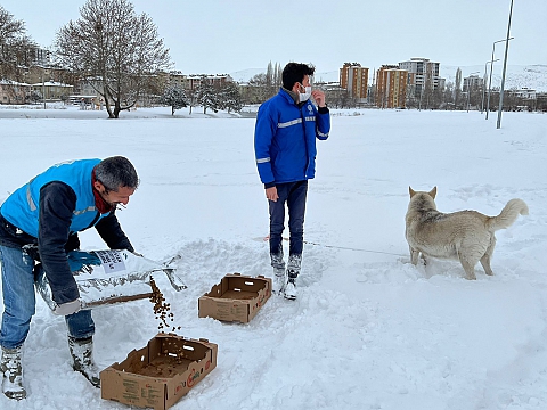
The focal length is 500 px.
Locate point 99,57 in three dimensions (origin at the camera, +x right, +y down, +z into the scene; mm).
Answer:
(-12828, -10890, 36413)

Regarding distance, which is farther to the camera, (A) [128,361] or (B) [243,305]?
(B) [243,305]

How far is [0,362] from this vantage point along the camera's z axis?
3.20 metres

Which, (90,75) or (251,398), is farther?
(90,75)

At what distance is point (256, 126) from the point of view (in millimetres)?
4595

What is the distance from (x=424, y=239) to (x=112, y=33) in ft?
120

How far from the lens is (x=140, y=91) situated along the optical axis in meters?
39.5

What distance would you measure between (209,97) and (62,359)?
181ft

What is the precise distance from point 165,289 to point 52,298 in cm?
200

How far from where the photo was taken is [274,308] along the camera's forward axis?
459cm

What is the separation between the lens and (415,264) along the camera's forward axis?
558 cm

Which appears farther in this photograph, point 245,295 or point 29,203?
point 245,295

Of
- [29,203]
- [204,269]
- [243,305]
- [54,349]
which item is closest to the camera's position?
[29,203]

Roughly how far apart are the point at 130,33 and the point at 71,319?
1489 inches

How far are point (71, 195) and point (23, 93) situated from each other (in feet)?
207

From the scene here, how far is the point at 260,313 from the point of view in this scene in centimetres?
449

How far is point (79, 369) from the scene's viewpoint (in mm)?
3372

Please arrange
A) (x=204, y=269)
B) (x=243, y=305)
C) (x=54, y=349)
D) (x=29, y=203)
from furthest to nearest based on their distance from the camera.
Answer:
1. (x=204, y=269)
2. (x=243, y=305)
3. (x=54, y=349)
4. (x=29, y=203)

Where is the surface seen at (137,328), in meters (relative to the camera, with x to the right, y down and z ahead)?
(-1.12, 1.02, 4.06)

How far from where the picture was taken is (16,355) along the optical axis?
3.09m

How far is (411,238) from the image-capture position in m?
5.47

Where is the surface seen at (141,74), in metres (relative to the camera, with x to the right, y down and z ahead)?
(-10.09, -10.00, 37.90)

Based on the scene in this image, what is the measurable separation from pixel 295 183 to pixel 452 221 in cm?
171
